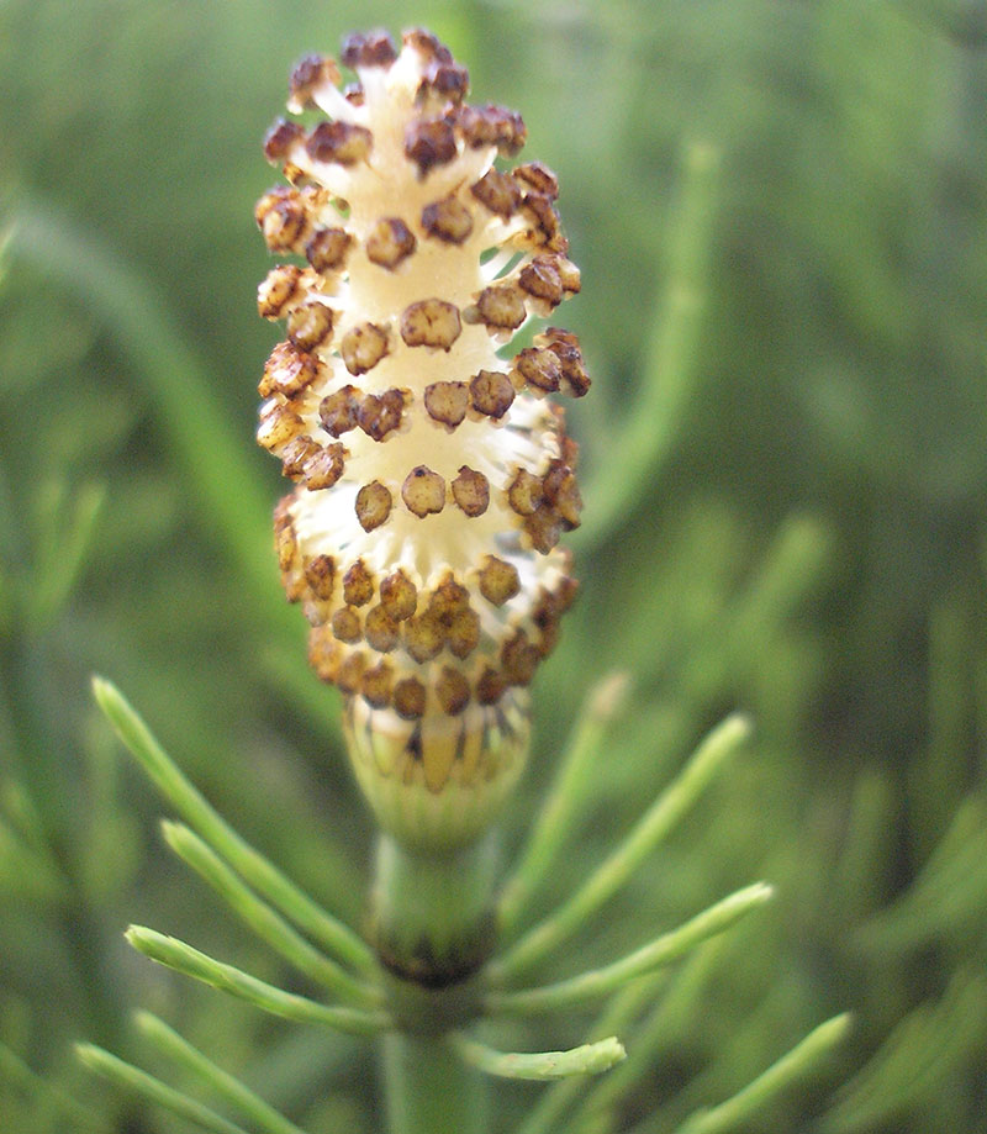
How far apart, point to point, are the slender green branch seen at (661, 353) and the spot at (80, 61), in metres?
0.037 metres
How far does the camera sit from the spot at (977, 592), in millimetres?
91 millimetres
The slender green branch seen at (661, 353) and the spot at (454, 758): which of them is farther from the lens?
The slender green branch seen at (661, 353)
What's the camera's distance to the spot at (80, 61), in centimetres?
9.5 centimetres
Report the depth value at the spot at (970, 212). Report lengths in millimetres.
91 millimetres
